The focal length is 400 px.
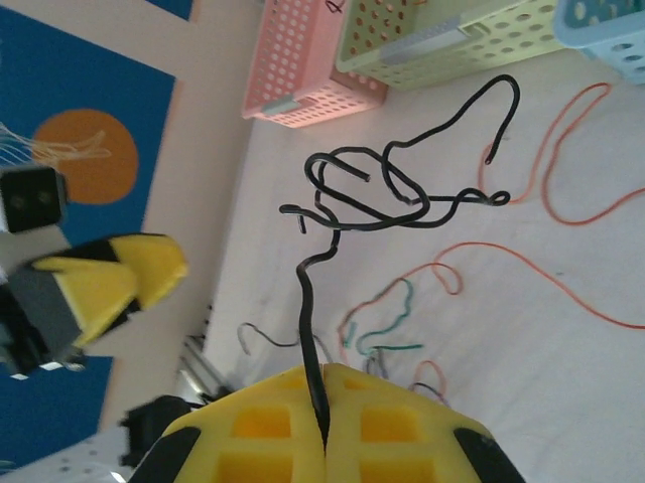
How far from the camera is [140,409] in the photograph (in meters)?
0.477

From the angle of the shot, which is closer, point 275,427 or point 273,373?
point 275,427

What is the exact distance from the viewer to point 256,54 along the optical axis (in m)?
0.549

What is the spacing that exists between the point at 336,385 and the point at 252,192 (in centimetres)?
61.9

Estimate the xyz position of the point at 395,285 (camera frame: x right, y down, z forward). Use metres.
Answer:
(0.071, 0.041, 0.374)

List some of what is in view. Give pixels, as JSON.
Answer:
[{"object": "black cable", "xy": [305, 302]}]

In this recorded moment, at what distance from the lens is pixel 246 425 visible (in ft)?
0.230

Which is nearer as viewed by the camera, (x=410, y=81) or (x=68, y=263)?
(x=68, y=263)

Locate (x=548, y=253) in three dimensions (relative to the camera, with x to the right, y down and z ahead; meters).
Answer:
(0.155, 0.008, 0.267)

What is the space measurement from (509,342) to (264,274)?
0.377m

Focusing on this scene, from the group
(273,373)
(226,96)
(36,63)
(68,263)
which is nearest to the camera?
(68,263)

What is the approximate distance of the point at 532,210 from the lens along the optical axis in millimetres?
281

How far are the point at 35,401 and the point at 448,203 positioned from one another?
2.441ft

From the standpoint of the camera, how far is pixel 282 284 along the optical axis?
540 millimetres

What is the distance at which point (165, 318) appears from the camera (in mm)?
776

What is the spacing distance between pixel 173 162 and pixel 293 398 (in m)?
0.755

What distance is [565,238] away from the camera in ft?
0.852

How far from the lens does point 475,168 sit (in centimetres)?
32.6
